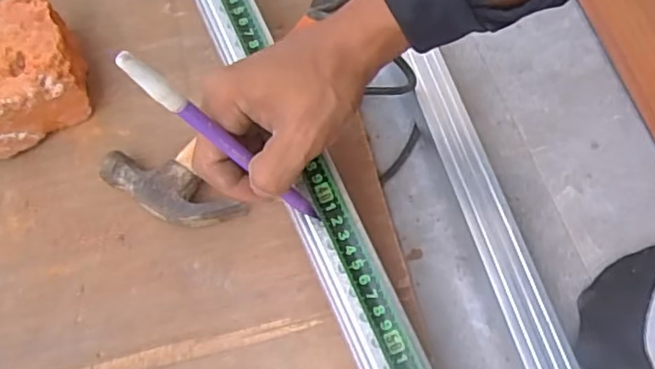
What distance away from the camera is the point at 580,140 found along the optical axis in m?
0.497

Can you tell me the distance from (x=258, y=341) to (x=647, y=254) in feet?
0.907

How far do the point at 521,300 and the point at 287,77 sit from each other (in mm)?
208

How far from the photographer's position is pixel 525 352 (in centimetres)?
38.3

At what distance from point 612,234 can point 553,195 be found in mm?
50

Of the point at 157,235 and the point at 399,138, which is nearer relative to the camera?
the point at 157,235

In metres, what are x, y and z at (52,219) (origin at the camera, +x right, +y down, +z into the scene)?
(-0.198, 0.025, 0.452)

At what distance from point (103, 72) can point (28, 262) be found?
0.537ft

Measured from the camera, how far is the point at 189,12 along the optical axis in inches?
20.99

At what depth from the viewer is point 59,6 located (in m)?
0.548

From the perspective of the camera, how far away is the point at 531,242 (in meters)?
0.459

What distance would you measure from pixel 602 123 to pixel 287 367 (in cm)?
31.6

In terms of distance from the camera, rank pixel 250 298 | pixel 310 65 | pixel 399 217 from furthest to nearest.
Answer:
pixel 399 217
pixel 250 298
pixel 310 65

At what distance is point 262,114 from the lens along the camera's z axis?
33.1 cm

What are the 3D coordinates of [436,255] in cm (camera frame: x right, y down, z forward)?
(7.8, 5.1, 45.2)

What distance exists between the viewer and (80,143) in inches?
18.75

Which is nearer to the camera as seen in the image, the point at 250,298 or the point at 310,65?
the point at 310,65

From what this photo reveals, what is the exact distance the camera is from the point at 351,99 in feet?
1.099

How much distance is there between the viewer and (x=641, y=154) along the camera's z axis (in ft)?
1.619

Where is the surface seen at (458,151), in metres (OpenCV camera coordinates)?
(0.094, -0.024, 0.452)

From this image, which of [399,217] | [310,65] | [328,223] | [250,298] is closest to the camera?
[310,65]

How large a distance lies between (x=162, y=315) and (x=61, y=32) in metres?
0.223

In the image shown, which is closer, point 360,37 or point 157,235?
point 360,37
